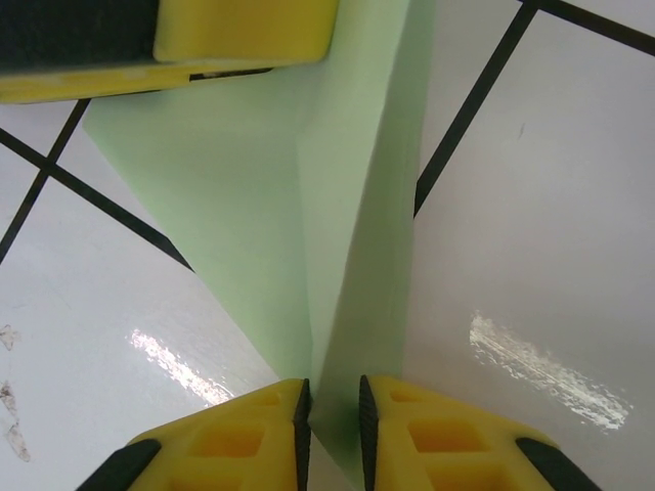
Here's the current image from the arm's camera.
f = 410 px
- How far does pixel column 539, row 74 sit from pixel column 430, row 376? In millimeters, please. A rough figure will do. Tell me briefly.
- It comes to 77 mm.
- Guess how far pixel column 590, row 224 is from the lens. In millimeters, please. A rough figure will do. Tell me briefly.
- 92 mm from the camera.
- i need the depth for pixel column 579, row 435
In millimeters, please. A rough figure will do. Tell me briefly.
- 90 mm or so.
